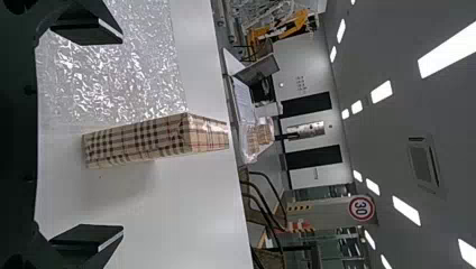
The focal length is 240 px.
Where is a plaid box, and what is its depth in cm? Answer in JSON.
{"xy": [182, 133], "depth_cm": 19.0}
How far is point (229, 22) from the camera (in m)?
4.385
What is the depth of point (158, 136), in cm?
19.8
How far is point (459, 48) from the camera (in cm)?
247.1
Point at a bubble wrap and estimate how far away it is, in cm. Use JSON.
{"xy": [109, 85], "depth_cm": 24.9}
